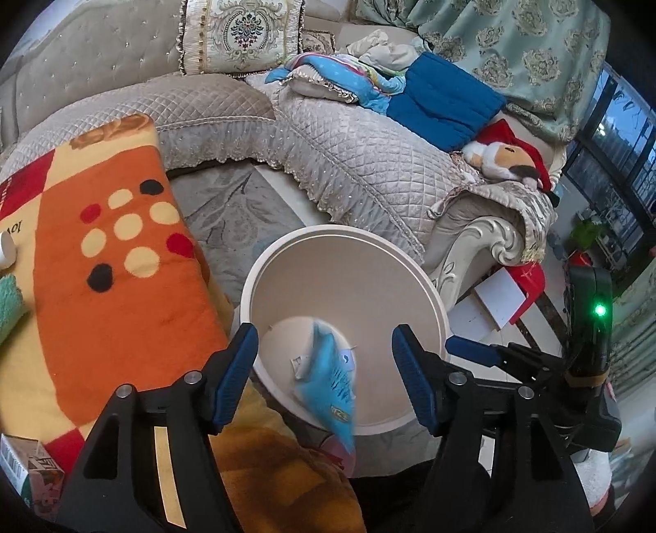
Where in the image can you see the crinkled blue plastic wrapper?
(332, 386)

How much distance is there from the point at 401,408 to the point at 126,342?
0.274 meters

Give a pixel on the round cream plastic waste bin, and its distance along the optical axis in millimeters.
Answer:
[427, 283], 336 millimeters

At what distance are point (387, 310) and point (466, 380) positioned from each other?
0.339m

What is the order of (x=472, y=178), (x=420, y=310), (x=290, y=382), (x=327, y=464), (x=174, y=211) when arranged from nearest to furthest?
1. (x=327, y=464)
2. (x=174, y=211)
3. (x=420, y=310)
4. (x=290, y=382)
5. (x=472, y=178)

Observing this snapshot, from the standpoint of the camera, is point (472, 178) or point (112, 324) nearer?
point (112, 324)

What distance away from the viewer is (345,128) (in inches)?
28.14

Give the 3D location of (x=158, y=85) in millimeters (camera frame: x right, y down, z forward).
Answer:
(-728, -796, 700)

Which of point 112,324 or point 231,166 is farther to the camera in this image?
point 231,166

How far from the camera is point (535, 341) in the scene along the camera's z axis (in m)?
0.886

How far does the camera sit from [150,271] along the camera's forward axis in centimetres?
16.5

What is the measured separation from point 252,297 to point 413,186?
1.682ft

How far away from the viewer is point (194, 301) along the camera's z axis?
16.5 centimetres

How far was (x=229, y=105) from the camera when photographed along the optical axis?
799 millimetres

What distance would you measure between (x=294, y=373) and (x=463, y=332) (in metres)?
0.579

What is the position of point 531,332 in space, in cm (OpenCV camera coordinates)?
(102.6, 32.1, 91.3)

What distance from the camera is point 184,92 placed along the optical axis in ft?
2.256

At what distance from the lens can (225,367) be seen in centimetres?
8.5

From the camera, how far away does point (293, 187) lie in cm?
102.0
